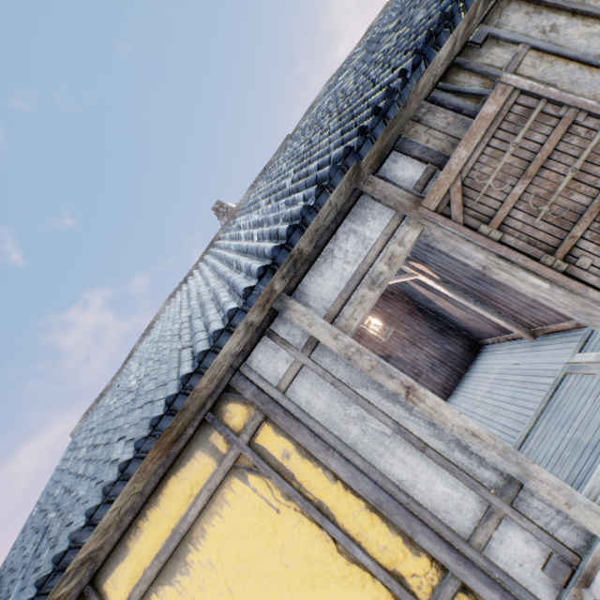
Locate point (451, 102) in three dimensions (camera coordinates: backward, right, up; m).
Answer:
(-2.83, 1.43, 1.86)

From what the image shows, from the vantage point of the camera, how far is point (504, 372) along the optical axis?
5121 millimetres

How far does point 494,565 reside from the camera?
6.72ft

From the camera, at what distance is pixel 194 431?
2674 millimetres

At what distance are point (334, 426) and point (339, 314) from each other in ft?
3.07

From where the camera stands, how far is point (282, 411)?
8.40 feet

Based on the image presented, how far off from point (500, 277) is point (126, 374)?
219 inches

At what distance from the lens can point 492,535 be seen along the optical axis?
2113 millimetres

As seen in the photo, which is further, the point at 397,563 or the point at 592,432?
the point at 592,432

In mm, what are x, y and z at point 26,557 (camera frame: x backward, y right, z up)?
(-2893, -2635, -2481)

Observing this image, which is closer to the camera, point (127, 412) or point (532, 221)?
point (532, 221)

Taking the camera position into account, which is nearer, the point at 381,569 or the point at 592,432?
the point at 381,569

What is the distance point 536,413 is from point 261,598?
354 cm

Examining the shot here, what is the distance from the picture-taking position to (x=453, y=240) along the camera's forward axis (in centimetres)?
260

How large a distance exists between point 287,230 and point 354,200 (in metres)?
0.96

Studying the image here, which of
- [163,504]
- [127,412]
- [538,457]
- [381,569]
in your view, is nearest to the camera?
[381,569]

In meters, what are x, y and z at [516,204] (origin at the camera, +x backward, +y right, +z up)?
(-2.33, 1.68, 0.74)

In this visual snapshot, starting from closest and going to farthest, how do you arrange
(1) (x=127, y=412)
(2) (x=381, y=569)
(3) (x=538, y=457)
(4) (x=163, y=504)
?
1. (2) (x=381, y=569)
2. (4) (x=163, y=504)
3. (1) (x=127, y=412)
4. (3) (x=538, y=457)

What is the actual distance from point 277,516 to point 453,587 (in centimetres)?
131

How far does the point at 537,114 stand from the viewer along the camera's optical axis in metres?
2.28

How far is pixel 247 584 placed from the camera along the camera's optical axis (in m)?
2.37

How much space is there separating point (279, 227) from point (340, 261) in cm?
69

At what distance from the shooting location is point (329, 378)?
2537 mm
